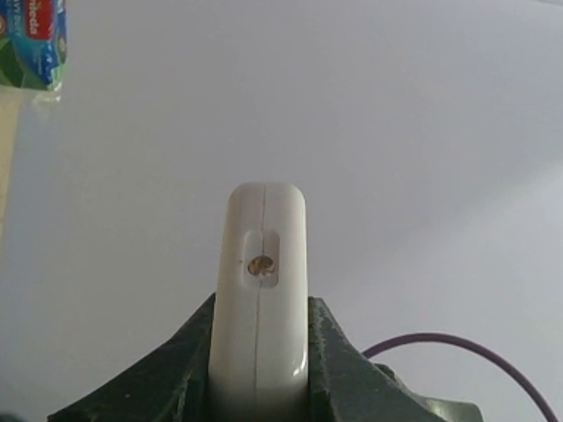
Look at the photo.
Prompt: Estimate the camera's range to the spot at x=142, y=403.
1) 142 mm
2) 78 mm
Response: 2

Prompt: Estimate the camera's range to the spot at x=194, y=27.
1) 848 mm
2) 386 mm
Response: 1

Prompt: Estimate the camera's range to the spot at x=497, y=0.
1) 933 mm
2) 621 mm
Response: 1

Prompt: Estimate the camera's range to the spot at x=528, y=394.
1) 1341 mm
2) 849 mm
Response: 2

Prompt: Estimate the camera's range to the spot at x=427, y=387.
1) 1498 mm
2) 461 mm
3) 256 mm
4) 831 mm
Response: 4

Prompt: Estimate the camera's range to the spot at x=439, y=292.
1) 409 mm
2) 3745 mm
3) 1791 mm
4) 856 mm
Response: 4

